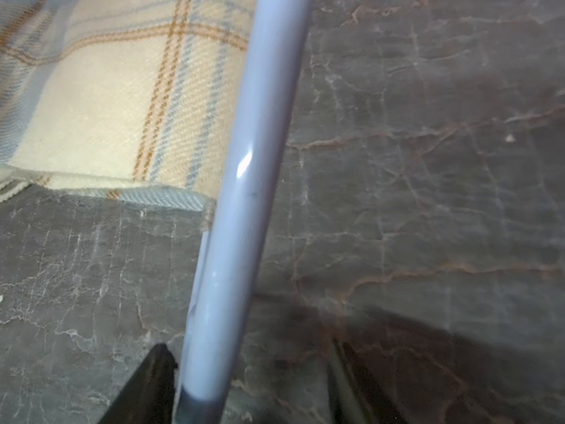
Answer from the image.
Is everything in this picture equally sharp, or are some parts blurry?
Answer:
Some parts are blurry, such as the dark gripper tips at the bottom edge.
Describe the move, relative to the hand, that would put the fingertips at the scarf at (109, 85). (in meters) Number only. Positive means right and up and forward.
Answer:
(-0.071, 0.048, 0.110)
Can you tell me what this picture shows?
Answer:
A glossy pale blue rod-like object stands out in front of a dark, veined stone-like surface, with a cream plaid cloth at the upper left and dark gripper tips at the bottom.
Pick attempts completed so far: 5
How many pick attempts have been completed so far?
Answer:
So far, 5 pick attempts have been completed.
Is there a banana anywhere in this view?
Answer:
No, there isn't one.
